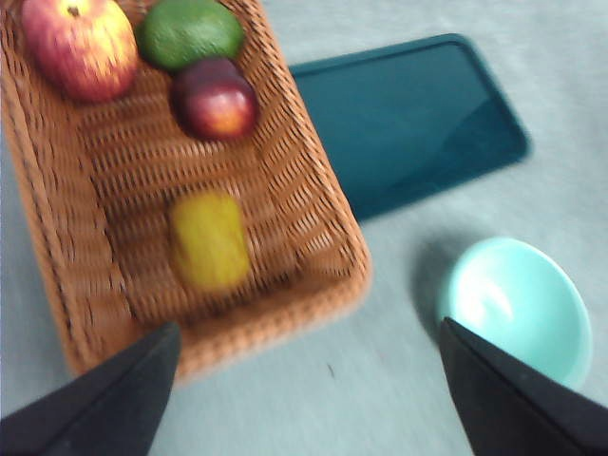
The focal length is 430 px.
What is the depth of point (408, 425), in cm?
33.7
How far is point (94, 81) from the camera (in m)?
0.304
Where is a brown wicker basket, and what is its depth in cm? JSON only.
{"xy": [313, 203], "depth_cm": 32.5}
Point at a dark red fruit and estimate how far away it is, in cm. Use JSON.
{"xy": [216, 98], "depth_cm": 31.0}
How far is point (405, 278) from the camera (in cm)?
37.7
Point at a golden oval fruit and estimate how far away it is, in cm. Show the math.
Position in the image: (210, 240)
Opposite edges: (204, 192), (215, 293)
Apparent span = √((215 - 204)² + (293 - 192)²) = 102 px
True span ≈ 6.9 cm
Distance from the camera = focal length × true span / apparent span = 430 × 6.9 / 102 = 29.1 cm
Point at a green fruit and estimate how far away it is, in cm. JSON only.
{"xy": [191, 31], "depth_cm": 32.7}
